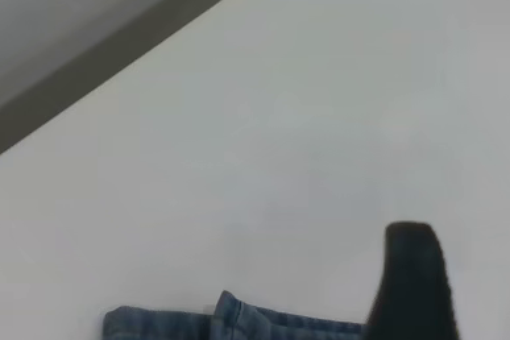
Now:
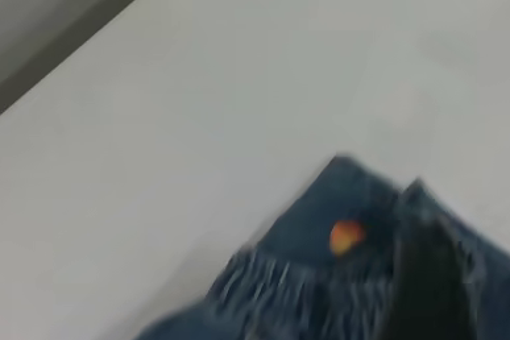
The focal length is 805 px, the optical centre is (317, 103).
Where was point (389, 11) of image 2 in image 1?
[373, 137]
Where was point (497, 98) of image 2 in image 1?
[489, 251]
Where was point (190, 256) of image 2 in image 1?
out of view
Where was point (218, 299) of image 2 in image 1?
out of view
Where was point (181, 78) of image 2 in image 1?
[131, 192]
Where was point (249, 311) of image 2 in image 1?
out of view
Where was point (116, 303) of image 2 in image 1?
out of view
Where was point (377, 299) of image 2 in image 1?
out of view
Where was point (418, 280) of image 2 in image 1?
on the gripper
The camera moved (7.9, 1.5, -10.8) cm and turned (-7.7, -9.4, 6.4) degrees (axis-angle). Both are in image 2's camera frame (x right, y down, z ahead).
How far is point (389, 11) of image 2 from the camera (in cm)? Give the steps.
In image 1: (373, 137)
Lens distortion: small
Corrected for the turn = (373, 137) rotated by (7.7, 9.4, -6.4) degrees = (506, 14)
Parallax in x = 506 - 389 = 117 px
Pixels from centre = 506 - 317 = 189 px
Depth = (focal length × move right - pixels from centre × move ahead) / parallax = (805 × 7.9 - 189 × (-10.8)) / 117 = (6359.5 - (-2041.2)) / 117 = 8400.7 / 117 = 71.8 cm
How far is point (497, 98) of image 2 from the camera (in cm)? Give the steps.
In image 1: (489, 251)
Lens distortion: small
Corrected for the turn = (489, 251) rotated by (7.7, 9.4, -6.4) degrees = (640, 118)
Parallax in x = 640 - 497 = 143 px
Pixels from centre = 640 - 317 = 323 px
Depth = (focal length × move right - pixels from centre × move ahead) / parallax = (805 × 7.9 - 323 × (-10.8)) / 143 = (6359.5 - (-3488.4)) / 143 = 9847.9 / 143 = 68.9 cm
